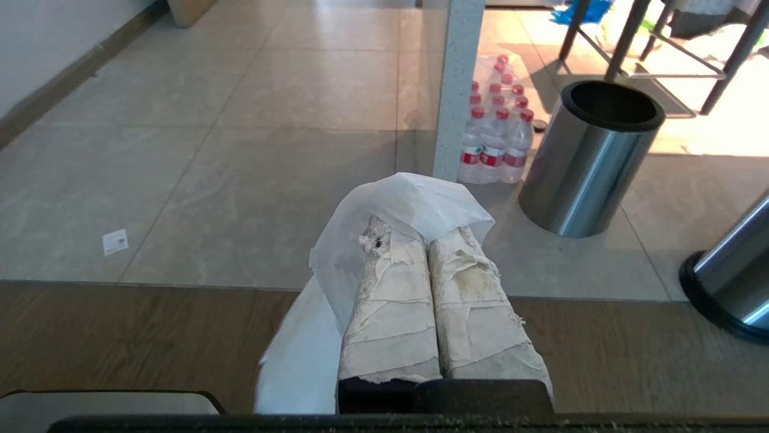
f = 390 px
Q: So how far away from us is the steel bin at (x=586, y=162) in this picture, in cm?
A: 84.8 cm
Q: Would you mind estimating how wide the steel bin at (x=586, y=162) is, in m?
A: 0.214 m
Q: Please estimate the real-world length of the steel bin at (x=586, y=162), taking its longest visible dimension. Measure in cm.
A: 37.8 cm
